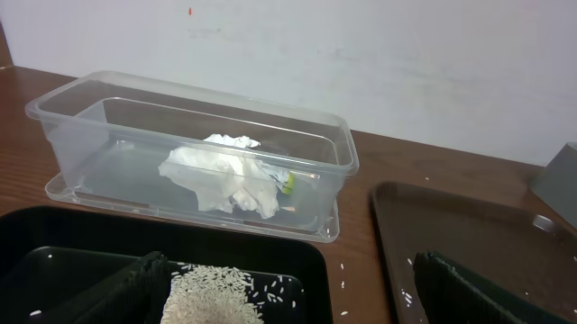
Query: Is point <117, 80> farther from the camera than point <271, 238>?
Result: yes
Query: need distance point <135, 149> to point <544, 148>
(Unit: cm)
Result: 79.7 cm
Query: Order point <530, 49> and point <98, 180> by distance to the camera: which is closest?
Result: point <98, 180>
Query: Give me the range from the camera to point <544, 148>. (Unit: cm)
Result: 64.0 cm
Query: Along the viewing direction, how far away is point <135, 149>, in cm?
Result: 28.5 cm
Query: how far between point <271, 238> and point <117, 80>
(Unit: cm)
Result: 28.1 cm
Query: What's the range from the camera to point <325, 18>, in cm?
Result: 51.9 cm
